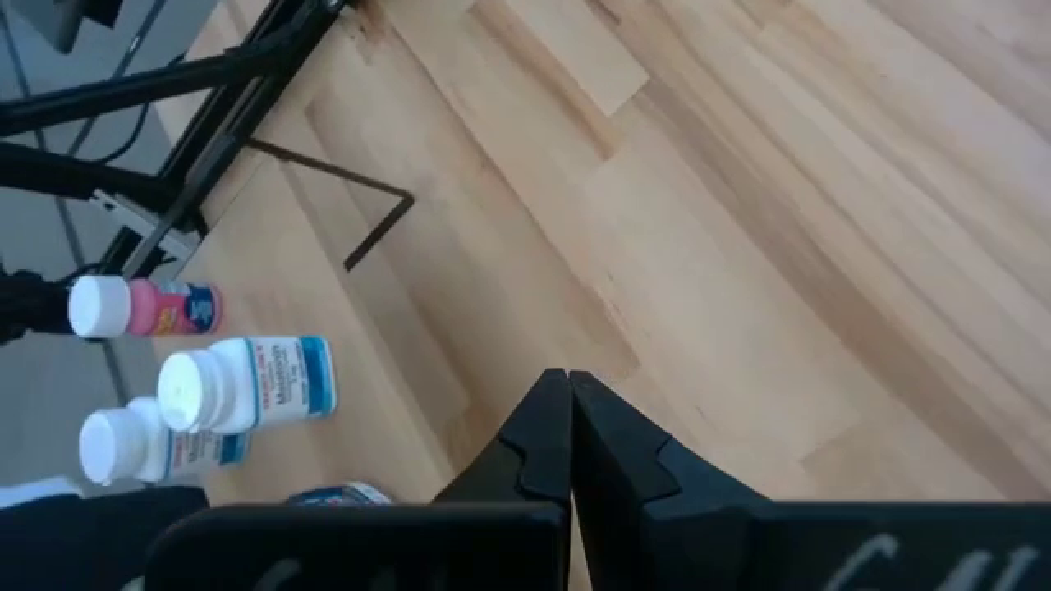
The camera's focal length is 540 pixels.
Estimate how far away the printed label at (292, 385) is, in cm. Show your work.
Physical size ~ 4.5 cm
Edge pixels: (287, 339), (296, 419)
Size in the image = sqrt((296 - 287)**2 + (419 - 339)**2) = 81 px
Depth = focal length * physical size / size in the image = 540 * 4.5 / 81 = 30.0 cm
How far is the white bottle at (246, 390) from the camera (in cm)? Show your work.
Physical size ~ 4.7 cm
Edge pixels: (236, 339), (254, 428)
Size in the image = sqrt((254 - 236)**2 + (428 - 339)**2) = 91 px
Depth = focal length * physical size / size in the image = 540 * 4.7 / 91 = 27.9 cm
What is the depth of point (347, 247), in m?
0.532
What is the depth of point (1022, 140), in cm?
29.1
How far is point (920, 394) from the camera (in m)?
0.307
